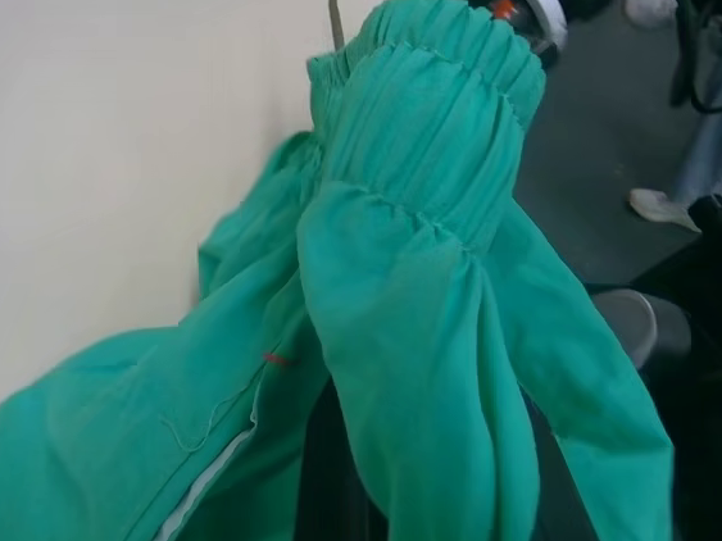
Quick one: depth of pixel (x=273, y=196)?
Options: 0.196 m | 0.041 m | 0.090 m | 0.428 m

0.196 m

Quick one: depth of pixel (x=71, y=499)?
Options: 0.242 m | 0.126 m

0.126 m

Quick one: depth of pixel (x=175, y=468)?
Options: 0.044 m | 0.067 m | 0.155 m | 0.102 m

0.102 m

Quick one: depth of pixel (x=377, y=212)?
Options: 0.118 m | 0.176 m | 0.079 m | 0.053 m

0.079 m

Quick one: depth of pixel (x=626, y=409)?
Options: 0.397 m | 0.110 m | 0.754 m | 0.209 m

0.110 m

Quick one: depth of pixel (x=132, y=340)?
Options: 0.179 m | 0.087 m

0.179 m

